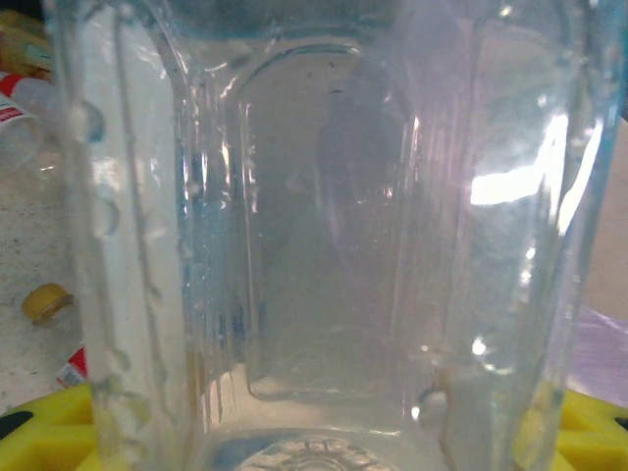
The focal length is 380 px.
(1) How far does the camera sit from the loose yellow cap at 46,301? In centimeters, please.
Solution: 28.5 centimeters
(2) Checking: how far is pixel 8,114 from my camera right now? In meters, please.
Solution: 0.323 meters
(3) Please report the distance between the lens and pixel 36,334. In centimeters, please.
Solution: 30.8 centimeters
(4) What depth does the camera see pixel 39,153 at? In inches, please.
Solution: 13.1 inches
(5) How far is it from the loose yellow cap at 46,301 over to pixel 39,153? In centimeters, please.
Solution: 13.8 centimeters
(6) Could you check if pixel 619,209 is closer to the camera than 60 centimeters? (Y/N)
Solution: Y
